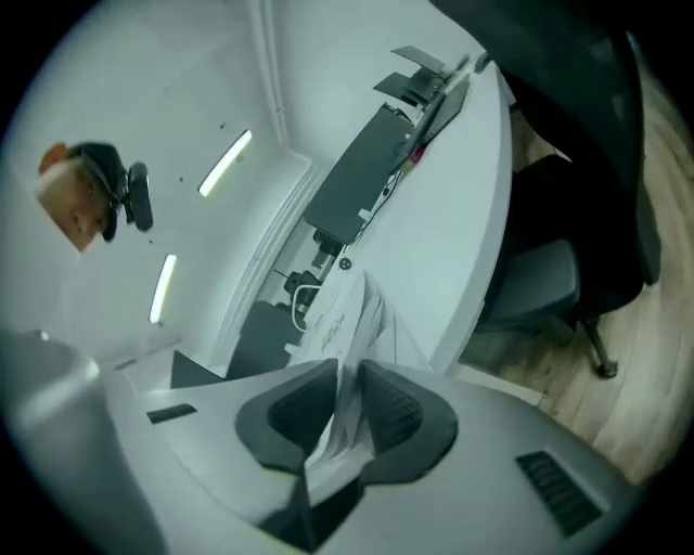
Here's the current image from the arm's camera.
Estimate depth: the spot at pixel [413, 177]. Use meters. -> 0.37 m
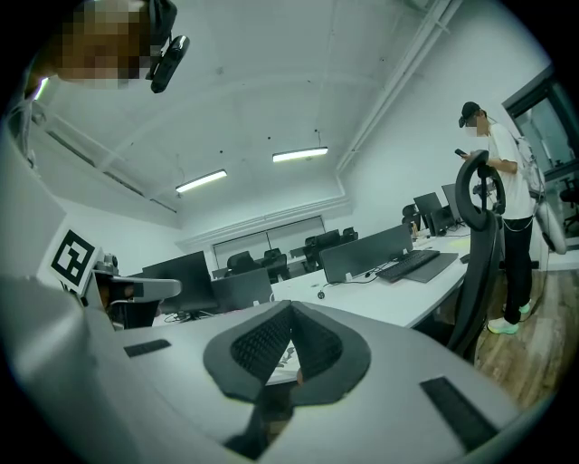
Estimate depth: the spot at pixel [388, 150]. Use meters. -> 2.08 m
